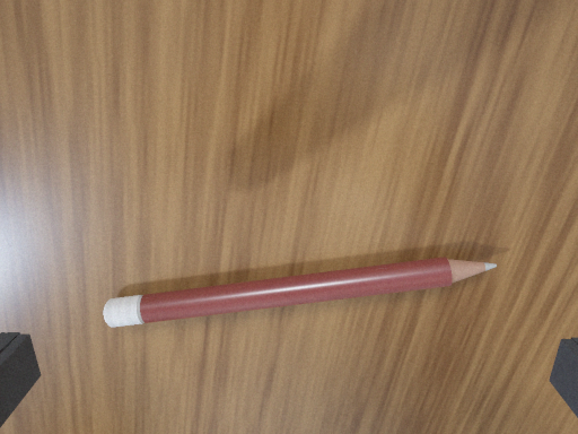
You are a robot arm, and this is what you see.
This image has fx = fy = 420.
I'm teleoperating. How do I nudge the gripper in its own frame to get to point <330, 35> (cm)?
Right 0.8 cm / up 5.8 cm / forward 3.6 cm.
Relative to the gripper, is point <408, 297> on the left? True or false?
False.
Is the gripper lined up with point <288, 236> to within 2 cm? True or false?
True.
